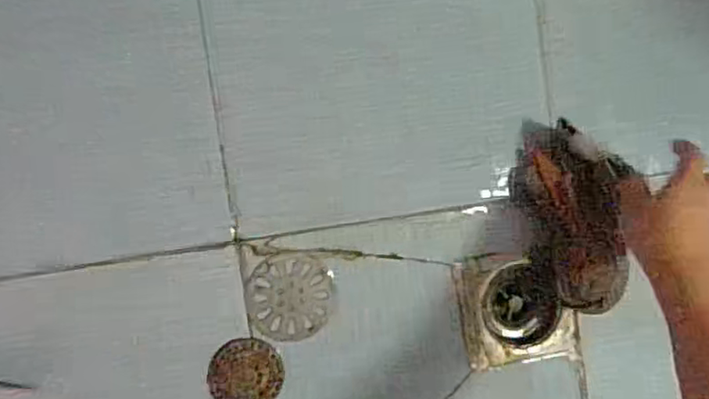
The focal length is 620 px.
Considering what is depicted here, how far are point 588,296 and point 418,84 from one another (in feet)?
0.808

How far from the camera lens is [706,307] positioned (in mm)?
419

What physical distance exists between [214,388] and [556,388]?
31.8 cm

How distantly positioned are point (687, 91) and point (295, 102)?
493mm

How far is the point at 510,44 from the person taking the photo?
0.589 metres

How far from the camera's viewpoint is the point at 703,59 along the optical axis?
743 mm

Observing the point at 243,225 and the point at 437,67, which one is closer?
the point at 243,225

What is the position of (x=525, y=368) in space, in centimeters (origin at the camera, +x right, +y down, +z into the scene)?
(16.0, 15.8, 59.2)

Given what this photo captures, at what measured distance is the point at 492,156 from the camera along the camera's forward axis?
23.39 inches

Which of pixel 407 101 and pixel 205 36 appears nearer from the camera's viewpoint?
pixel 205 36

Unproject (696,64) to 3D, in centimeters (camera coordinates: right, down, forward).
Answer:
(39.8, -15.7, 74.9)

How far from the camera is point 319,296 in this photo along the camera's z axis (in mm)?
552

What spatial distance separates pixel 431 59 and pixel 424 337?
259 mm

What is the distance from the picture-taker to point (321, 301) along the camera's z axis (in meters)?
0.553

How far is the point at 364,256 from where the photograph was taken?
22.15 inches

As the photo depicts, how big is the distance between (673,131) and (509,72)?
312mm

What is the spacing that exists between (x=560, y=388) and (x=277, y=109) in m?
0.370

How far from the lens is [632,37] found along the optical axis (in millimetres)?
783

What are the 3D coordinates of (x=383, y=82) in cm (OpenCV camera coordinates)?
(2.7, -11.0, 58.9)

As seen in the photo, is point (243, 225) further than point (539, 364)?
No

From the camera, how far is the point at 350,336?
560 millimetres
